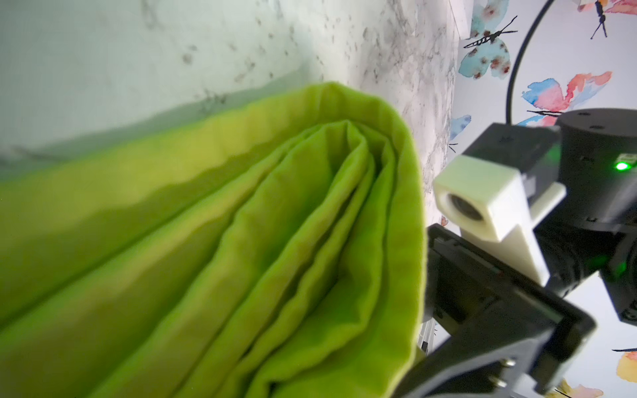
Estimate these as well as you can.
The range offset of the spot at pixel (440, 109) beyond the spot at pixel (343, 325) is 12in.
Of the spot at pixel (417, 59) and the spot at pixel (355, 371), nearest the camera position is the spot at pixel (355, 371).
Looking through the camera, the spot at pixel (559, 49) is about 16in away.
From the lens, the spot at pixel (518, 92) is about 18in away.
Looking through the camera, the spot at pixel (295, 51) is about 3in away.
